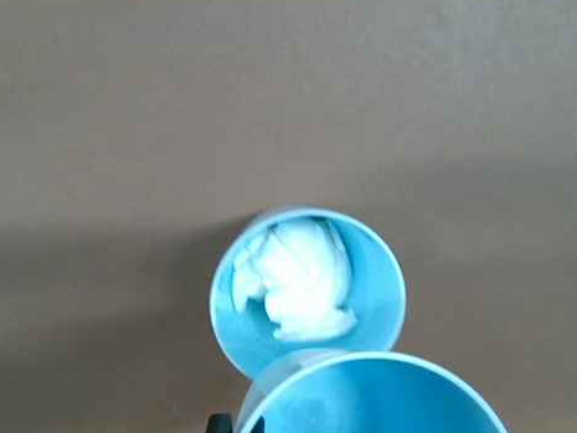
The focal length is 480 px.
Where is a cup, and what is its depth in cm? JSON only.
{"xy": [253, 333], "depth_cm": 24.0}
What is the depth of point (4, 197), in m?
0.250
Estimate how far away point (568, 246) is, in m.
0.270
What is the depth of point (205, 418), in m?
0.283
